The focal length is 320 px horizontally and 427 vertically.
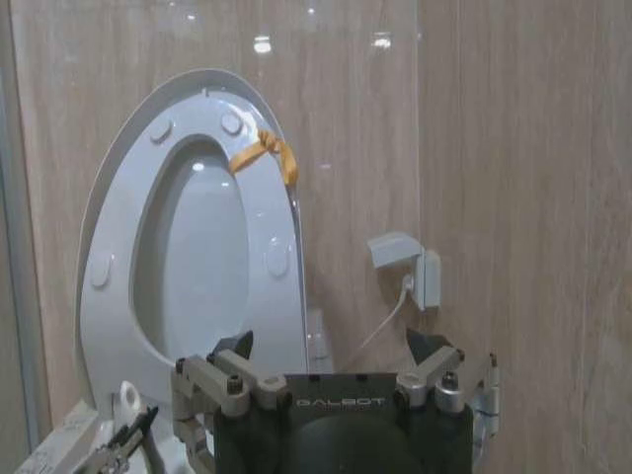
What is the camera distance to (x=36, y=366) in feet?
2.719

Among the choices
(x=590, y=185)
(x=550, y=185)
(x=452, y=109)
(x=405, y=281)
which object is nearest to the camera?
(x=590, y=185)

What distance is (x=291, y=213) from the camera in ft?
1.638

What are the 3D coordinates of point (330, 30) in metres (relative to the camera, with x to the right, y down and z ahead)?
(0.028, -0.393, 0.784)

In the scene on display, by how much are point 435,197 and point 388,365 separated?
1.109 ft

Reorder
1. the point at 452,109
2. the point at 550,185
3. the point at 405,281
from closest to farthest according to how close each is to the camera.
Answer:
the point at 550,185, the point at 452,109, the point at 405,281

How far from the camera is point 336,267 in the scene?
81.8 cm

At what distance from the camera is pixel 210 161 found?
559mm

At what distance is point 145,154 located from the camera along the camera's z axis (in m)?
0.537

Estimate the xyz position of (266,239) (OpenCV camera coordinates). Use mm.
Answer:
(-81, -4, 491)

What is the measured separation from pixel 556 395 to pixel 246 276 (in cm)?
43.9

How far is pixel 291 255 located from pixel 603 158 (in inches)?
14.24

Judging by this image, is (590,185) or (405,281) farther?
(405,281)

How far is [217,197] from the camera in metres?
0.560

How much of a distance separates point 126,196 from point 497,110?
1.893ft

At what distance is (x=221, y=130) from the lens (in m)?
0.535

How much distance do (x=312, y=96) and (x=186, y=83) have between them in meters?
0.321

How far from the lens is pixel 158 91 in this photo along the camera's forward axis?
0.561m

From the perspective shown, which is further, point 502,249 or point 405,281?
point 405,281

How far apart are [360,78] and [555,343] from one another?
0.613m

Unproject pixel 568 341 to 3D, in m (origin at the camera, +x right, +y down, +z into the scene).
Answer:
(0.250, 0.074, 0.317)

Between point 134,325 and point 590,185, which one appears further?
point 134,325

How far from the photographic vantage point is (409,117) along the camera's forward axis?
792mm
